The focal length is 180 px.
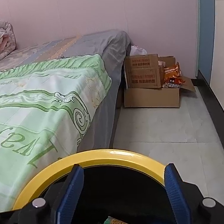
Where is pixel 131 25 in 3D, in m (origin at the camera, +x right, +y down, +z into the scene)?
(0.161, -0.753, 1.441)

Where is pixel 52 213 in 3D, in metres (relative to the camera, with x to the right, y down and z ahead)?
(-0.029, 0.047, 0.072)

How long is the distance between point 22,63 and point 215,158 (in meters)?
1.342

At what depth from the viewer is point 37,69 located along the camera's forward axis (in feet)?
2.671

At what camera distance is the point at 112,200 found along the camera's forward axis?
357mm

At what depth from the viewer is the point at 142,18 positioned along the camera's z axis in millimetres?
1383

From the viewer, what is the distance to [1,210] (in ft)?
0.717

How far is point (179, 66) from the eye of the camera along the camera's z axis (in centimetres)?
155.6

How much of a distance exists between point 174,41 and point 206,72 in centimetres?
41.3

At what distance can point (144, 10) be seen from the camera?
133.8 centimetres

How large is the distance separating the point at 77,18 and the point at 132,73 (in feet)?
2.460

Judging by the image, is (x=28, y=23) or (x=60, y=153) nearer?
(x=60, y=153)

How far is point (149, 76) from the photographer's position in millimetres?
1326

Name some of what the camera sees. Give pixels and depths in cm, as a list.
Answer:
- yellow-rimmed trash bin (91, 158): 30.4 cm

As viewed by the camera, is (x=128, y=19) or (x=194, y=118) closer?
(x=194, y=118)

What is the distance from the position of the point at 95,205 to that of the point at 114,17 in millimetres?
1480

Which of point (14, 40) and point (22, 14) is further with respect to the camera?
point (14, 40)

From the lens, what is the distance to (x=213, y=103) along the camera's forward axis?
3.646 ft
